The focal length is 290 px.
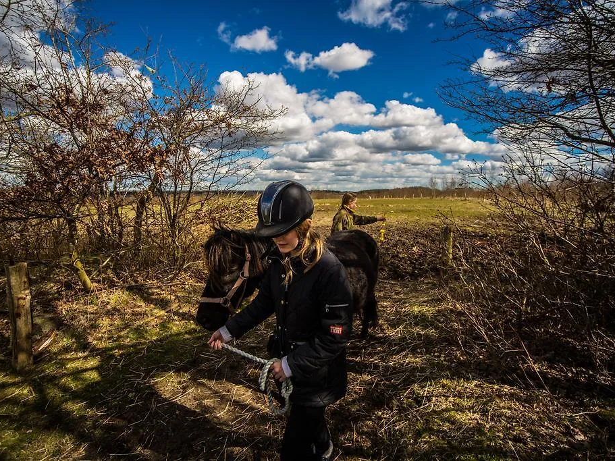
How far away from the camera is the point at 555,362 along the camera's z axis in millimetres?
3107

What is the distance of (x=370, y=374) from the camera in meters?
3.37

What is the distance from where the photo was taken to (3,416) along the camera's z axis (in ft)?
9.95

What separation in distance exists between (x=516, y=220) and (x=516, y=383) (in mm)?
1880

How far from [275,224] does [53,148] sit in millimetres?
4824

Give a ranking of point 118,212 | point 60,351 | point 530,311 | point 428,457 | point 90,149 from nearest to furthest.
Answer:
point 428,457 → point 530,311 → point 60,351 → point 90,149 → point 118,212

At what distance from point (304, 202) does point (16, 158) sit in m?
5.58

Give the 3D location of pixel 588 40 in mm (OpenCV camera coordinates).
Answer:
(2667, -1801, 2777)

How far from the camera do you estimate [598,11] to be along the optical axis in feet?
8.61

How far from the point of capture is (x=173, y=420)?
2.94 metres

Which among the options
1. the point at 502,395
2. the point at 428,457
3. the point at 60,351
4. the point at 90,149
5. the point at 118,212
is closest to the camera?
the point at 428,457

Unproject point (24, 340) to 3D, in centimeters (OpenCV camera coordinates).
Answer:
(-359, 140, 369)

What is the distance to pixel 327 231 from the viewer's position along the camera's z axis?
13675 mm

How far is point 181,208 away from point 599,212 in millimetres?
6855

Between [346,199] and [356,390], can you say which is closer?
[356,390]

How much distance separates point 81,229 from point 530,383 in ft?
25.1

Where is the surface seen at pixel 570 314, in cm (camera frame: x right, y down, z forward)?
(269, 86, 300)

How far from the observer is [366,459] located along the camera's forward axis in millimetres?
2363

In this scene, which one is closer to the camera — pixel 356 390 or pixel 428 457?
pixel 428 457

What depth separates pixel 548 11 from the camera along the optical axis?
9.49 ft

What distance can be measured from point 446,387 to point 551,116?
2960 mm

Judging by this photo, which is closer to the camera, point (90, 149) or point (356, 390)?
point (356, 390)

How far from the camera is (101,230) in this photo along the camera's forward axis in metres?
5.95
